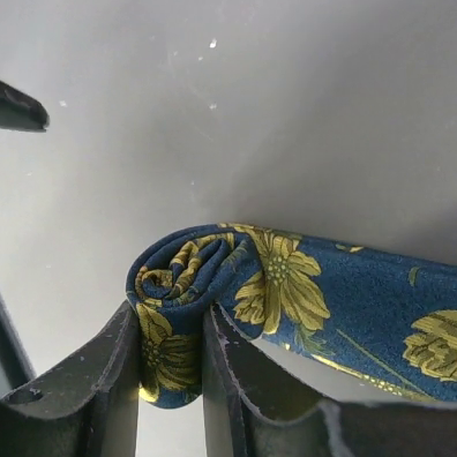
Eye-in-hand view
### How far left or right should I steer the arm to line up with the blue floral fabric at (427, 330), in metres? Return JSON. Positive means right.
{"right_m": 0.067}

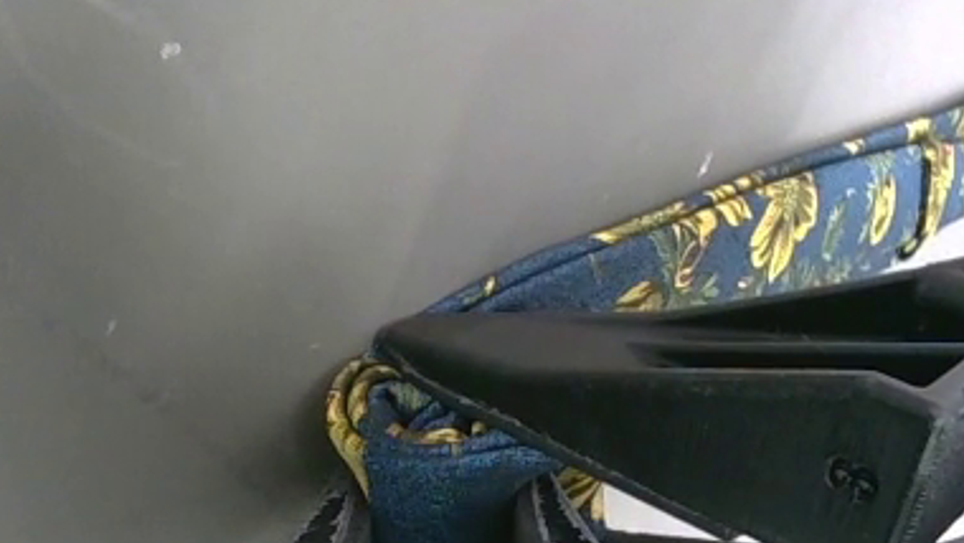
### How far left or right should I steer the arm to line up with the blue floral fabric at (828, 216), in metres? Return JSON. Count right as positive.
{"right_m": 0.099}

